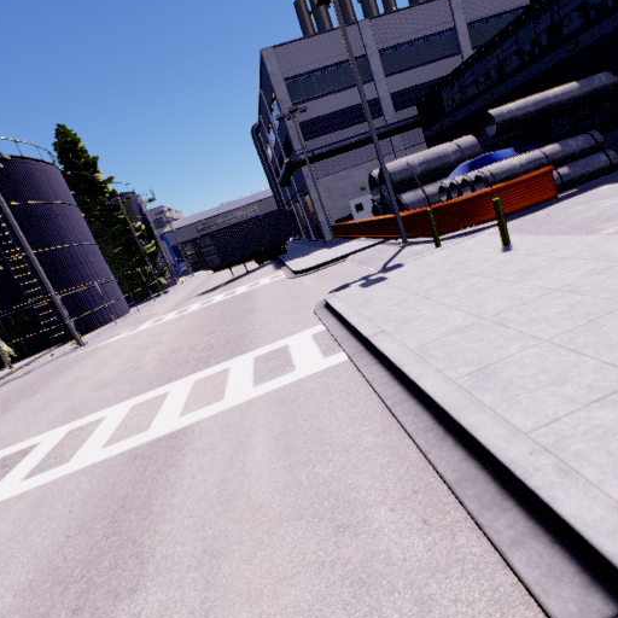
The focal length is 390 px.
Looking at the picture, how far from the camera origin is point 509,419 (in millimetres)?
3349

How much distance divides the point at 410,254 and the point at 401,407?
10.1m

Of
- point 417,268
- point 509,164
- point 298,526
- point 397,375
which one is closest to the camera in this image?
point 298,526

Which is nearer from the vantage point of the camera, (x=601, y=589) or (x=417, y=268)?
(x=601, y=589)

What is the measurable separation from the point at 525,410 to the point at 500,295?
343 centimetres

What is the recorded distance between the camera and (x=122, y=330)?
2332 cm

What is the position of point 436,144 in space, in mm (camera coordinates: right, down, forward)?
(9655, -12392, 28593)

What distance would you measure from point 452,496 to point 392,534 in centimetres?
59

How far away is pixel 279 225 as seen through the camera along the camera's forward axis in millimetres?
34849

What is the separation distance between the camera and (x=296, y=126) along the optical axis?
2941cm

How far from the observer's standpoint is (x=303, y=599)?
2.79 meters

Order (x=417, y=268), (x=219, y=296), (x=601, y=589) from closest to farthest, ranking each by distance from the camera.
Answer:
(x=601, y=589)
(x=417, y=268)
(x=219, y=296)

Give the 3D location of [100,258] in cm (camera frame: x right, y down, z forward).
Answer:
(-1651, -398, 3242)

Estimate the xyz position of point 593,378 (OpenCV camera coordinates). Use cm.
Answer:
(269, 66, 344)

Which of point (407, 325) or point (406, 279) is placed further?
point (406, 279)

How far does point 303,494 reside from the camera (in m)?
3.88

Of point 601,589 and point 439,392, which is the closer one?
point 601,589

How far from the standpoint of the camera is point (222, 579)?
3.25 metres

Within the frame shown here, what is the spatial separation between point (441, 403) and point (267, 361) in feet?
16.3

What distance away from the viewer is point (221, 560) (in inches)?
136

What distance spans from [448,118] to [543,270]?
23.4 meters

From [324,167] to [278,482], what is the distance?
31.1 meters

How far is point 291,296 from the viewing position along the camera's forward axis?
14.9 m
